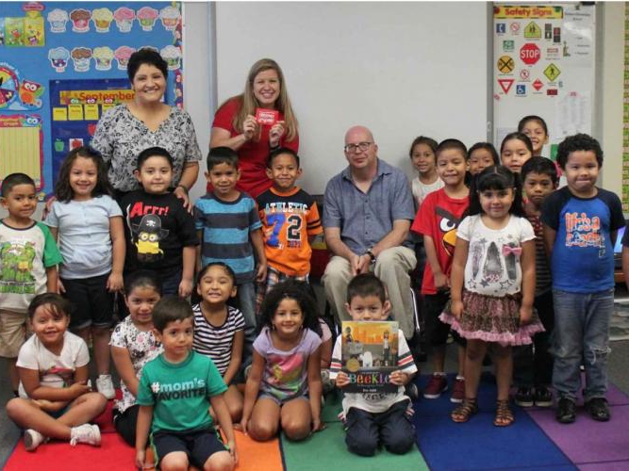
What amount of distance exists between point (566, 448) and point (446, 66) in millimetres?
2434

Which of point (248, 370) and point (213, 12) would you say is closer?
point (248, 370)

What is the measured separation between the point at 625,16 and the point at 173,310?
142 inches

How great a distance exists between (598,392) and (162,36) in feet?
9.89

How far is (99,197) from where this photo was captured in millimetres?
3977

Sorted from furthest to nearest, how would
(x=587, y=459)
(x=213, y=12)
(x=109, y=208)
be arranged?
(x=213, y=12) > (x=109, y=208) > (x=587, y=459)

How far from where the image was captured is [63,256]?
3.94 metres

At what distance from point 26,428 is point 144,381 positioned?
2.31ft

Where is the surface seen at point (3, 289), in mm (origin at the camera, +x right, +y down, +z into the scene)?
(-1363, 238, 3808)

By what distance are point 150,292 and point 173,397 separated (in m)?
0.61

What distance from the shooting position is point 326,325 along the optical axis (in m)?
3.95

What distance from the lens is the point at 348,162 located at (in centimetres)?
483

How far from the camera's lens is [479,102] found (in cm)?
499

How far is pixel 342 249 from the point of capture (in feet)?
14.2

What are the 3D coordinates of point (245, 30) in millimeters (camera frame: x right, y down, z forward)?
(-384, -1146, 4783)

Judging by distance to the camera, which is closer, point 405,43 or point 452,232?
point 452,232

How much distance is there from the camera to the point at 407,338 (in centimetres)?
419

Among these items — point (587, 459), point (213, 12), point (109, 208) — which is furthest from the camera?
point (213, 12)

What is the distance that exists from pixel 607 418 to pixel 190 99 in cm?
281

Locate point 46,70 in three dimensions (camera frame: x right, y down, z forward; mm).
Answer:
(-1496, -926, 4843)

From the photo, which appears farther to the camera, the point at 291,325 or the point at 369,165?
the point at 369,165

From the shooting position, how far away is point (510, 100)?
16.9 feet

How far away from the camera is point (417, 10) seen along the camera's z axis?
4925mm
